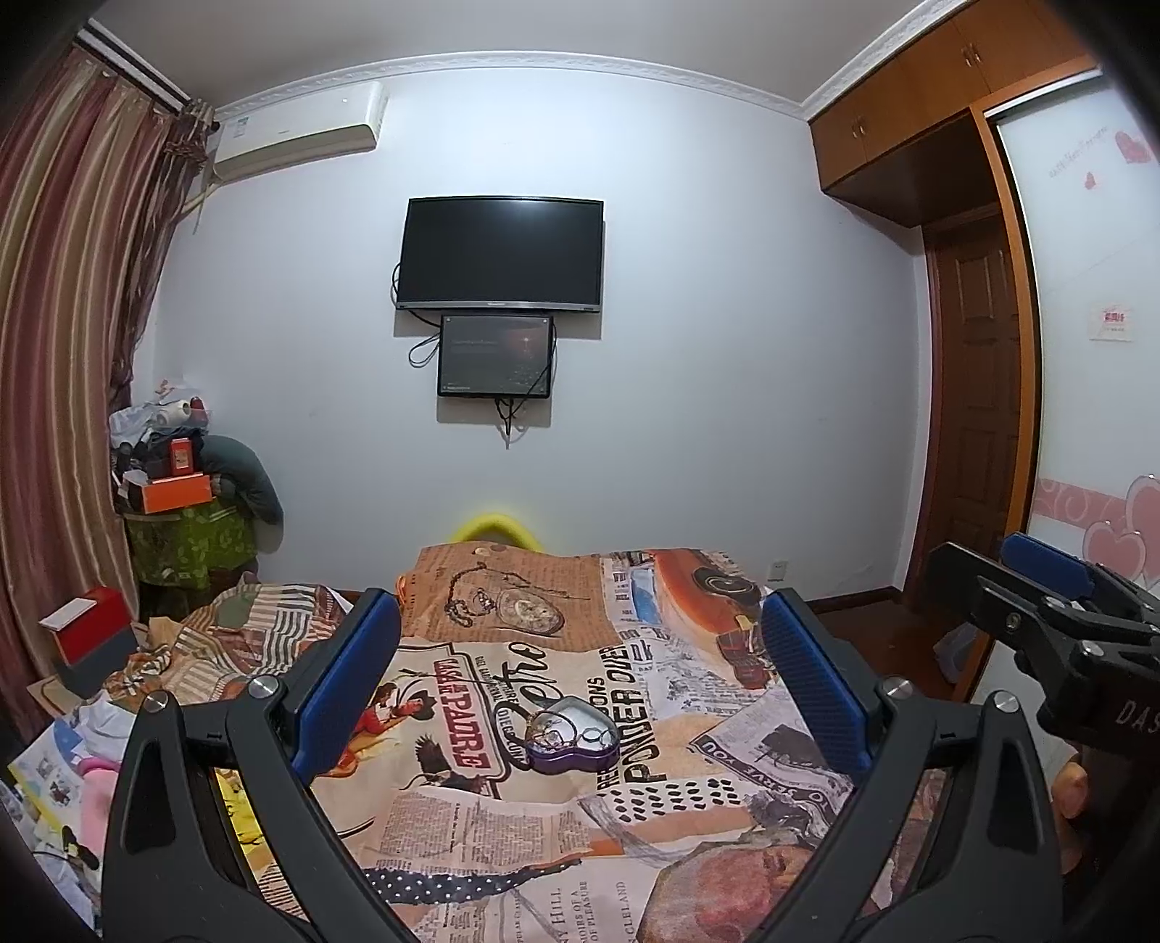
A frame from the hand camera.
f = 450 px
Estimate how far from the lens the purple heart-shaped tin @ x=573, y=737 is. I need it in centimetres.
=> 42.1
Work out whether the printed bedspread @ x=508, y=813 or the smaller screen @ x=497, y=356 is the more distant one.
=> smaller screen
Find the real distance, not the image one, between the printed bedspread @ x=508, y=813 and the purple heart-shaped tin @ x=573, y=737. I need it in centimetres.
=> 12.0
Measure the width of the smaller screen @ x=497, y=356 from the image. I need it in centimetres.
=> 40.6
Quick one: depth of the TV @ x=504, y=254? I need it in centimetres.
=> 143.6
